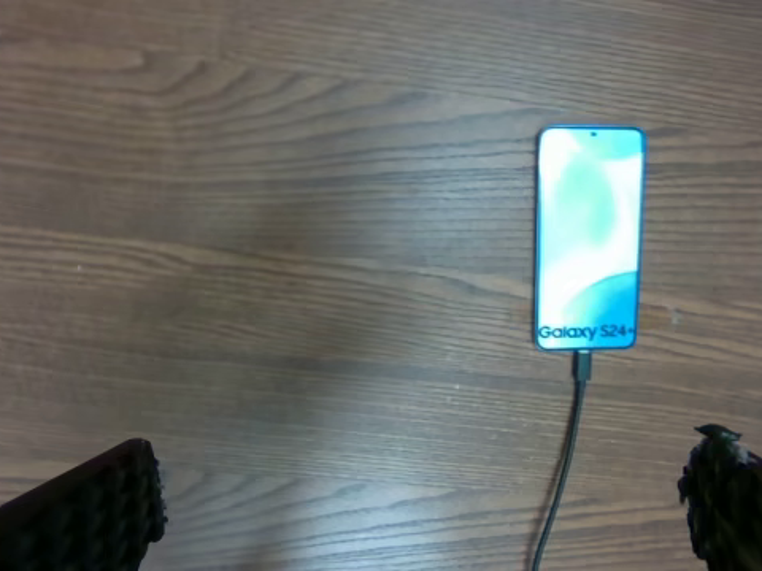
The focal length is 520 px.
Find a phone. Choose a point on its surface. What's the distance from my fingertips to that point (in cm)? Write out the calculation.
Where the fingertips would meet: pixel (403, 469), depth ≈ 9.5 cm
Phone: pixel (592, 157), depth ≈ 35.5 cm
Ahead = object depth − fingertip depth = 35.5 − 9.5 = 26.0 cm
Right of the fingertips ≈ 12.8 cm
Down from the fingertips ≈ -12.3 cm
Straight-line distance = √(ahead² + right² + down²) = √(26.0² + 12.8² + (-12.3)²) = 31.5 cm
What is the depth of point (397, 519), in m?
0.39
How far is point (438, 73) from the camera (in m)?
0.35
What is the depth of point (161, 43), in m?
0.33
